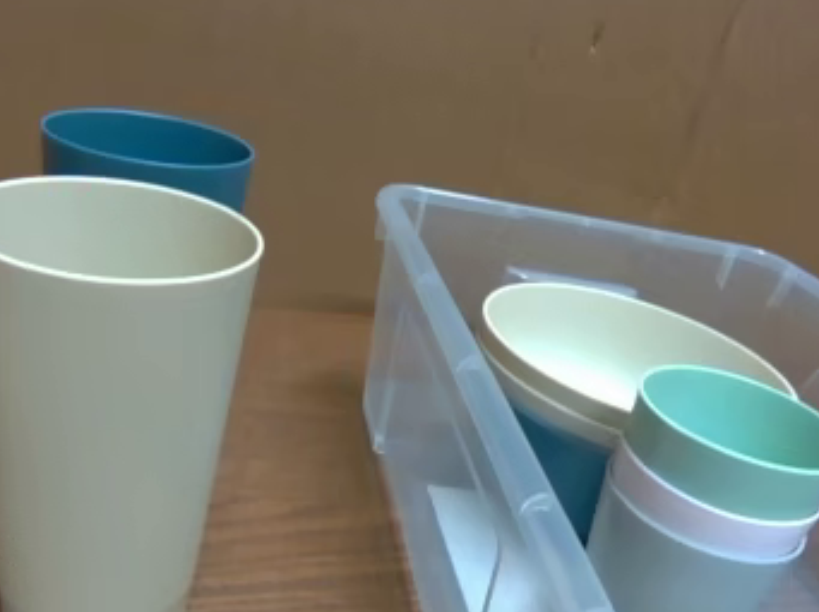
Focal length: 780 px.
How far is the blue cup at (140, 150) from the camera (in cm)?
32.5
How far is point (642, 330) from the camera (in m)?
0.473
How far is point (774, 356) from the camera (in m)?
0.484
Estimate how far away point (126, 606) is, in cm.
26.6
